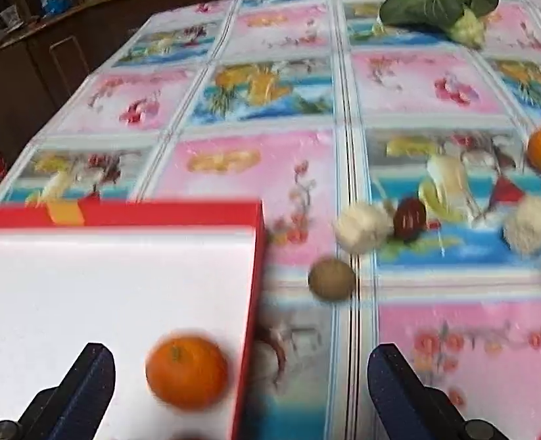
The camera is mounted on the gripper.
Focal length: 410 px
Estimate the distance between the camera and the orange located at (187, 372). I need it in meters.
0.141 m.
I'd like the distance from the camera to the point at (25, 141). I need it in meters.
1.432 m.
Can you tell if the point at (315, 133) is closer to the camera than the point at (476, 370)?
No.
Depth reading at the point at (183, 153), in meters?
0.303 m.
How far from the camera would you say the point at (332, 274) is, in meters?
0.182 m.
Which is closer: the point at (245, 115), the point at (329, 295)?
The point at (329, 295).
